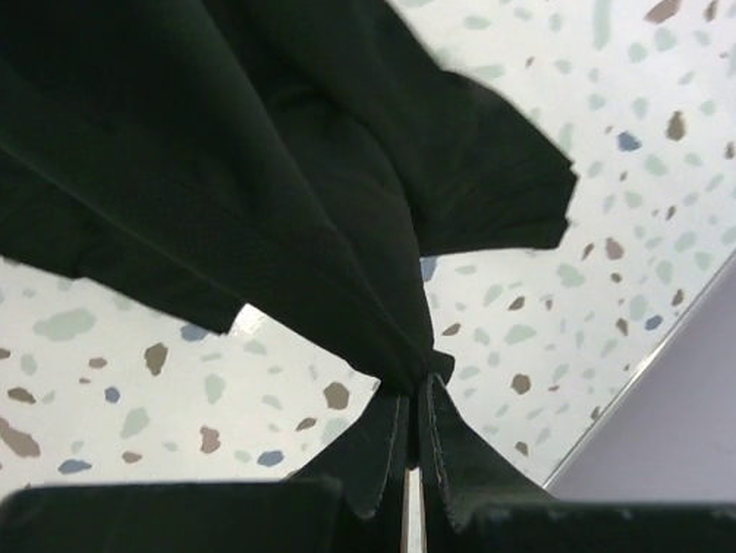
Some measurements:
What depth would a depth sensor at the camera report for the point at (704, 226), in millimetres? Format: JSON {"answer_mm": 407}
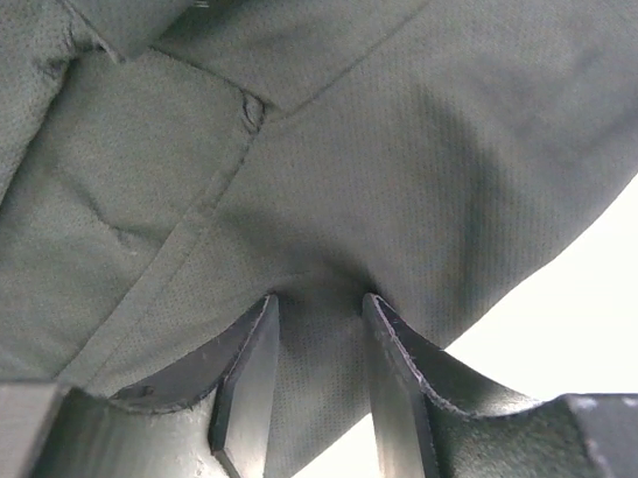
What depth would a depth sensor at the camera report for the point at (590, 244), in millimetres? Format: JSON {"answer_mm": 143}
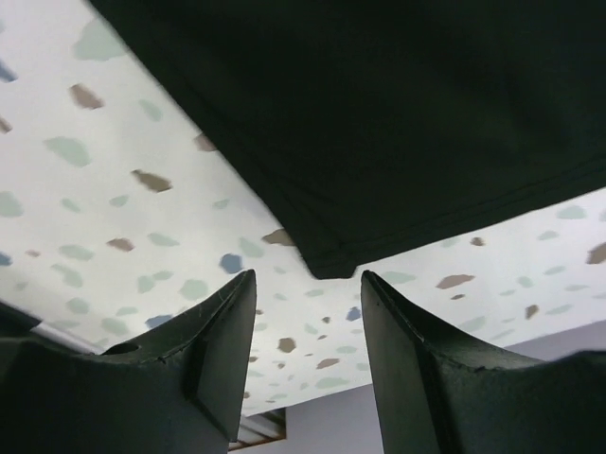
What depth would a depth sensor at the camera report for the point at (204, 111), in millimetres? Format: JSON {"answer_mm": 131}
